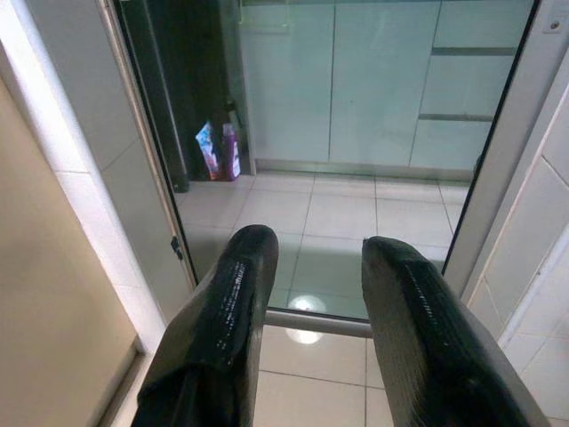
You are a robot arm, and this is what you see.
How far does the spot at (509,338) lie from the point of view of this shot? (in cm)
63.5

Depth to the spot at (348,334), please. (in cm)
93.8

Which lies at the greater depth: the spot at (60,86) or the spot at (298,313)?
spot at (298,313)

Hey, which is nearer the camera, the spot at (489,217) or the spot at (347,34)?
spot at (489,217)

Along the viewing direction, how far away is the spot at (129,80)? (in cm)
61.7

What's the 3D distance the spot at (129,80) to the spot at (509,338)? (in cm)
81.7

